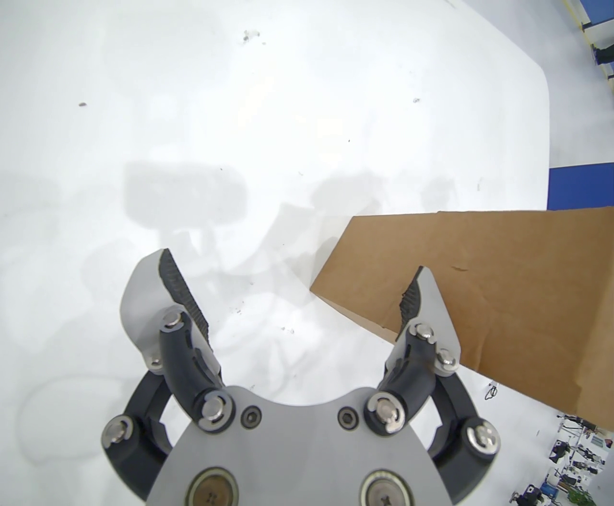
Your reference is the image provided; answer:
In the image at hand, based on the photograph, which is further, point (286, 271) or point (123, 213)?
point (286, 271)

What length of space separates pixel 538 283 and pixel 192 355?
0.434 feet

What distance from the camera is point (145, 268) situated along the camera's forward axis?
0.307 feet

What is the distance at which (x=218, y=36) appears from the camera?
138 mm

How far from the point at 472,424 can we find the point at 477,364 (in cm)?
3.5

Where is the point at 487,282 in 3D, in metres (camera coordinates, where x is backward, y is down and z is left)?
(-0.100, 0.011, -0.085)

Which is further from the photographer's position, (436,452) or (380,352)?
(380,352)

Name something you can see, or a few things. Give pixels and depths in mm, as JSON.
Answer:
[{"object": "flat carton wall", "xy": [503, 297], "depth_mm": 93}]

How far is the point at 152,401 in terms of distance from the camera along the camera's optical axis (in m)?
0.075

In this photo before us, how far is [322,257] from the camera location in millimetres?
197

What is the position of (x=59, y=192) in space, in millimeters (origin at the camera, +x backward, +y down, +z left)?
(-111, -34, 125)

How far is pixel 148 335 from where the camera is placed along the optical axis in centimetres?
8.0

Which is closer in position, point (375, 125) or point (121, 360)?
point (121, 360)

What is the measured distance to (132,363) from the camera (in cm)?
13.7

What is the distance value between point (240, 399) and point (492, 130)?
0.439 m

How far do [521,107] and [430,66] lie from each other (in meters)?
0.253

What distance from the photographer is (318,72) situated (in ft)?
0.571

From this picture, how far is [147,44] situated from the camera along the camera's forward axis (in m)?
0.121
